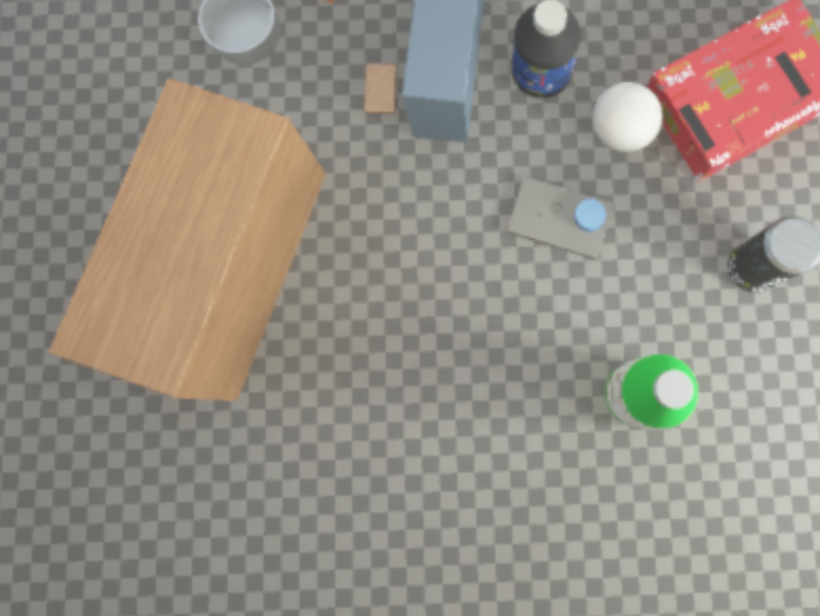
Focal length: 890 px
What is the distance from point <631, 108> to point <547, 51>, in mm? 103
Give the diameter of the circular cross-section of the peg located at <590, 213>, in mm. 31
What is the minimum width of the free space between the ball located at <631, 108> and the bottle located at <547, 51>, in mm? 39
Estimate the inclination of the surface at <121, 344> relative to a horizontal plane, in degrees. 0
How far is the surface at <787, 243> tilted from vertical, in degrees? 90
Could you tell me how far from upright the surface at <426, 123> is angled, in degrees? 0
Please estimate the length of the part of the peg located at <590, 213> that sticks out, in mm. 16
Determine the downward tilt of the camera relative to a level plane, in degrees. 82
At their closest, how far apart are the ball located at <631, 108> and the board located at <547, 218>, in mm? 54
